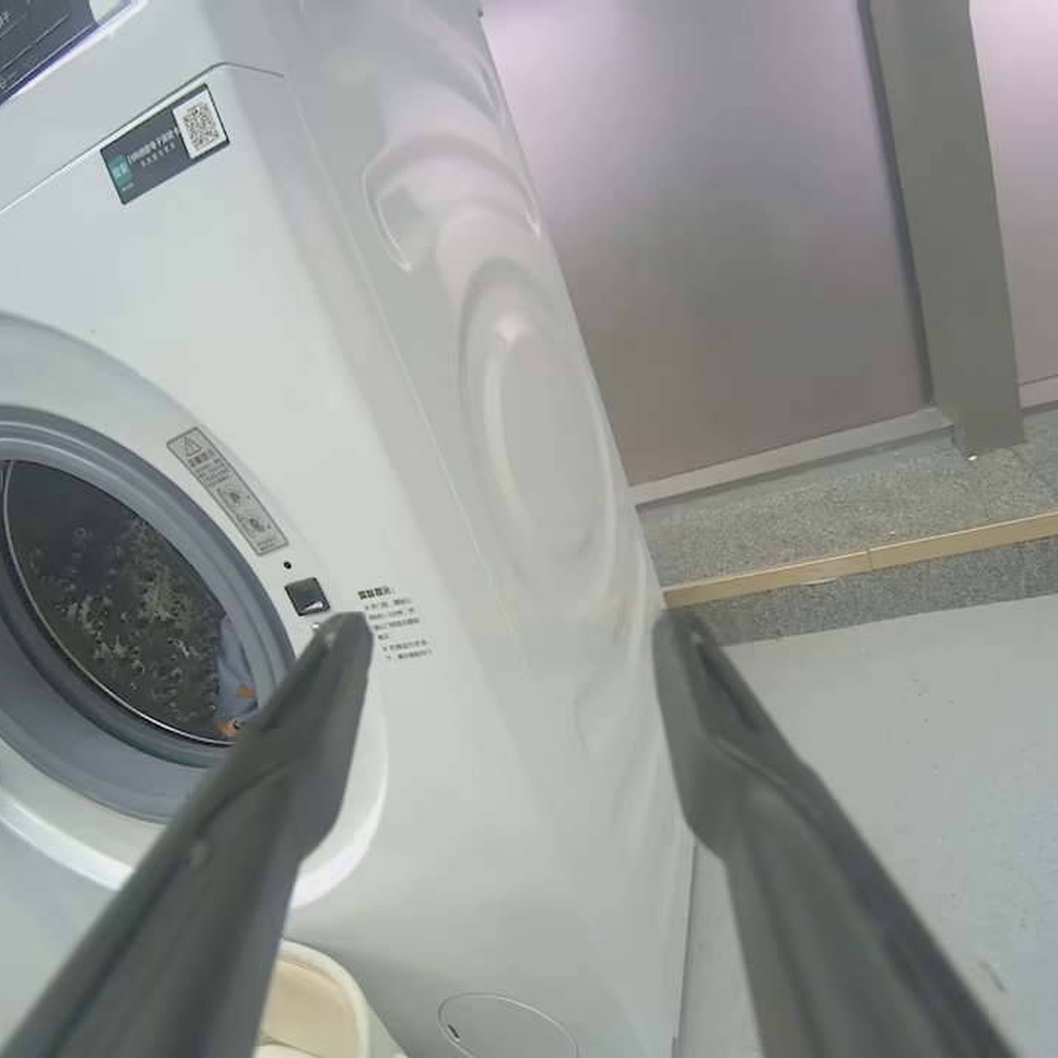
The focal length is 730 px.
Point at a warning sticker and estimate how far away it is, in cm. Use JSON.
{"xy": [188, 445], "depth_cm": 39.8}
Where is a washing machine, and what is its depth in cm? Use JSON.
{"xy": [103, 362], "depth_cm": 38.7}
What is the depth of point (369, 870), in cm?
48.2
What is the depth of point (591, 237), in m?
1.122
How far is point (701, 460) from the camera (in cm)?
122.5
